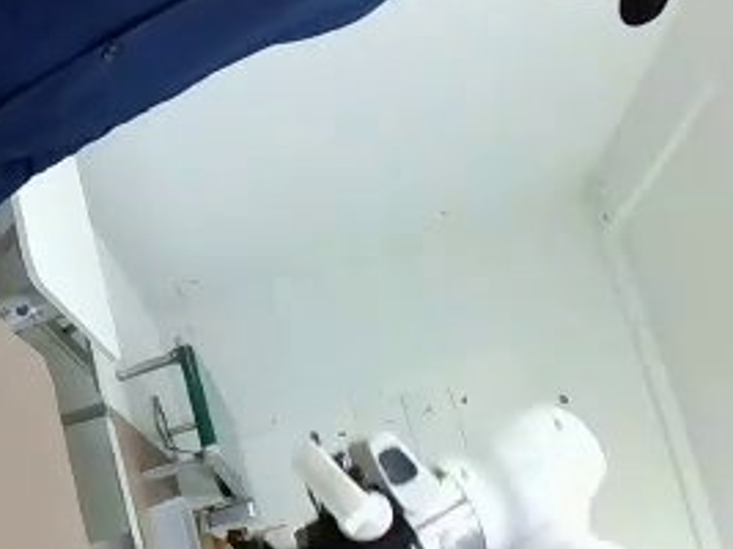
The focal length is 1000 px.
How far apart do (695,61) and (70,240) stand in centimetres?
212.6

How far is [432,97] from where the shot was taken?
3262mm

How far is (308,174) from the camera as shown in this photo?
344.1cm

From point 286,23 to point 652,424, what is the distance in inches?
118.33

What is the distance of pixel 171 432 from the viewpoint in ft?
8.673

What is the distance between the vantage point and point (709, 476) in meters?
3.328

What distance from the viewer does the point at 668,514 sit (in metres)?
3.354

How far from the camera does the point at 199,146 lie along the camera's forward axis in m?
3.185

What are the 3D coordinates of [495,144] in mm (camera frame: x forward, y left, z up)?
(3530, -465, 466)

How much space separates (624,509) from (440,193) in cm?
131.6

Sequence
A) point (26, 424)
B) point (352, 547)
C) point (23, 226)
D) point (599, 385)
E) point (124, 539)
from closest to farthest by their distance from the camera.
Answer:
point (352, 547) < point (26, 424) < point (23, 226) < point (124, 539) < point (599, 385)

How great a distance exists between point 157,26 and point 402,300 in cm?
297.5

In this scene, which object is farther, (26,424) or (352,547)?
(26,424)

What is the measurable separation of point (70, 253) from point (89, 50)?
1.015 m

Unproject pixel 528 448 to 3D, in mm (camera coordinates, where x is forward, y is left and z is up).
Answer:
(761, -128, -132)

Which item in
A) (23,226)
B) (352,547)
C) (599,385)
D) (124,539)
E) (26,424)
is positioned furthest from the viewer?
(599,385)

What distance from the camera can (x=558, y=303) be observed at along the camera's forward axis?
3.705 meters

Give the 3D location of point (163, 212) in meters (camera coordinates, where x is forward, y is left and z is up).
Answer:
(3.427, 0.702, 0.221)

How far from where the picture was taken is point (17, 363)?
110.8cm

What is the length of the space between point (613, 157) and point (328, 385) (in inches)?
54.33

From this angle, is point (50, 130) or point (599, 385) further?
point (599, 385)

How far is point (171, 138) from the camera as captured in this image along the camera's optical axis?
10.208ft

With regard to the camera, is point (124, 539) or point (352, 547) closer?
point (352, 547)
